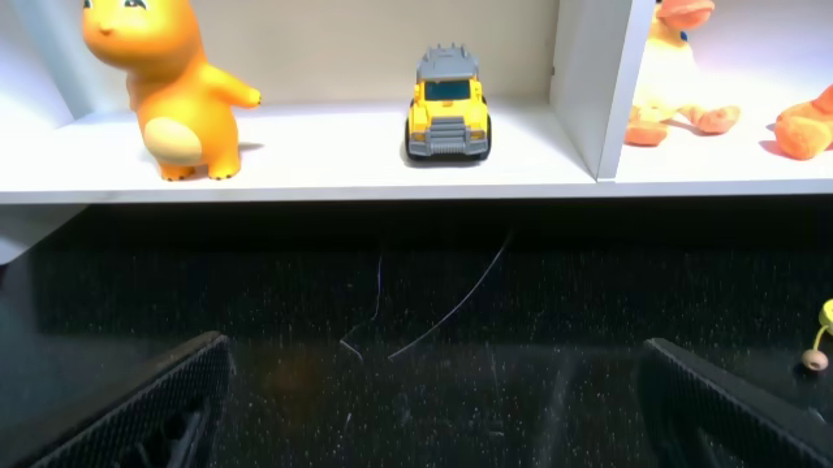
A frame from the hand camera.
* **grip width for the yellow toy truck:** 56 millimeters
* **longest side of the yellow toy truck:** 82 millimeters
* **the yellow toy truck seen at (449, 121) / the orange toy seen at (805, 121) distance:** 256 millimeters
